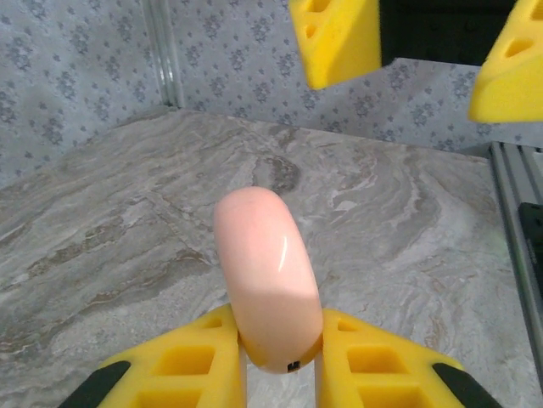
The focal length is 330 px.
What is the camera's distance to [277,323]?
6.9cm

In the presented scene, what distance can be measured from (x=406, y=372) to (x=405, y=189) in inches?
18.75

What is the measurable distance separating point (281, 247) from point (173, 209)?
41.8 cm

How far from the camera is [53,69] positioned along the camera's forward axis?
0.570m

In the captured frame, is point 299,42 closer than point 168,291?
Yes

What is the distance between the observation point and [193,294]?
1.143 feet

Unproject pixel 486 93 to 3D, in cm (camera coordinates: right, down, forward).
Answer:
(5.9, -3.1, 9.1)

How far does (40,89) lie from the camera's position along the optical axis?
555 millimetres

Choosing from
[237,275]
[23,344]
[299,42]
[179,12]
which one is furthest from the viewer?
[179,12]

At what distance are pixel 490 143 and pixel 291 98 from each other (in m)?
0.410

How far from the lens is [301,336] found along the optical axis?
7.1cm

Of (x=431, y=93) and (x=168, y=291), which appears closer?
(x=168, y=291)

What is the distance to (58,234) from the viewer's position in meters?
0.422

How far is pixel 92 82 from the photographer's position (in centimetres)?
64.3

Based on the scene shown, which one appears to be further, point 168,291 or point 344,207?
point 344,207

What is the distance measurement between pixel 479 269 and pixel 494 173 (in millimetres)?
256

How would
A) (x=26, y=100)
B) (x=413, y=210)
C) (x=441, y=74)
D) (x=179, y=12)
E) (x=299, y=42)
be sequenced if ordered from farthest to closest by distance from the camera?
(x=179, y=12) > (x=441, y=74) > (x=26, y=100) > (x=413, y=210) > (x=299, y=42)

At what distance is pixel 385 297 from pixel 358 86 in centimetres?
46.9

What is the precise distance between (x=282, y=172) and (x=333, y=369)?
19.15 inches

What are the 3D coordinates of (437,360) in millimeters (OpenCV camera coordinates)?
(31, 30, 63)

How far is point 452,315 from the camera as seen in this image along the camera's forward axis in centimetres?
32.7

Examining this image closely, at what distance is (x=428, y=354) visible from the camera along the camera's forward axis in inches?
2.55

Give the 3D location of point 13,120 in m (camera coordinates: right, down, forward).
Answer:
(-0.419, -0.135, 0.527)
